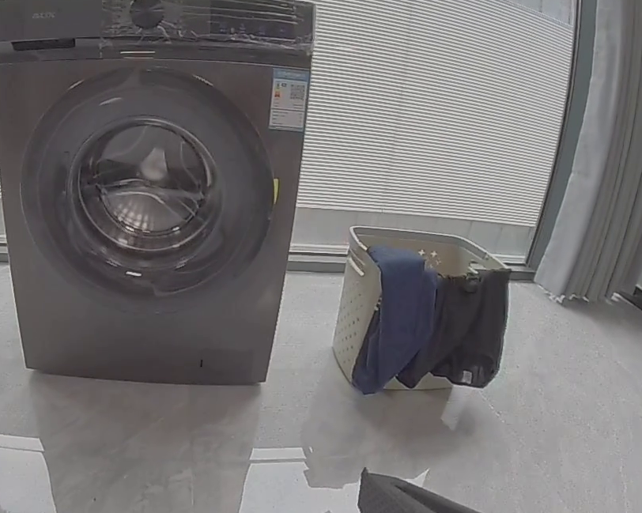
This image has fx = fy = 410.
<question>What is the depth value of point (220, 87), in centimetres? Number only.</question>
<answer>69.0</answer>
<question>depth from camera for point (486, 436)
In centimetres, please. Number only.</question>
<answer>99.3</answer>
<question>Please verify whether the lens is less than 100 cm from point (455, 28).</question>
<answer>no</answer>
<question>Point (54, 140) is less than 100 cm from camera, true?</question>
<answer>yes</answer>
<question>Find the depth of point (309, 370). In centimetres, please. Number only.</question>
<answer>109.8</answer>
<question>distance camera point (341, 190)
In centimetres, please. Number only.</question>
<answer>172.0</answer>
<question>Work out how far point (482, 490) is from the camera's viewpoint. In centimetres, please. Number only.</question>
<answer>82.9</answer>
